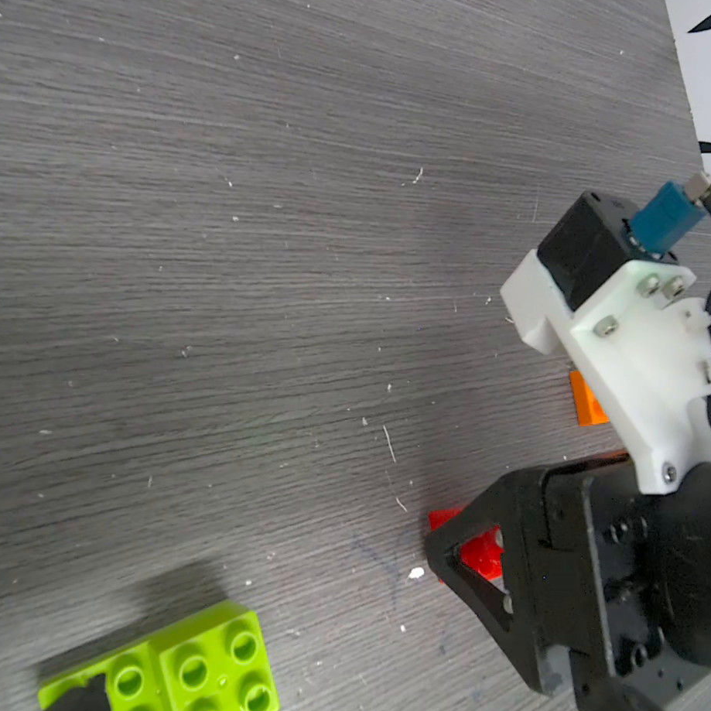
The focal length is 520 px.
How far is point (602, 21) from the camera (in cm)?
40.7
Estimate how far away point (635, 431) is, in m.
0.149
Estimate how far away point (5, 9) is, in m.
0.185
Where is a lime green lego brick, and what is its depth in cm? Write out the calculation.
Location: (210, 649)
Opposite edges: (166, 693), (267, 664)
Apparent size = √((267 - 166)² + (693 - 664)²) = 105 px
Physical size ≈ 3.1 cm
Distance = focal length × physical size / apparent size = 520 × 3.1 / 105 = 15.4 cm
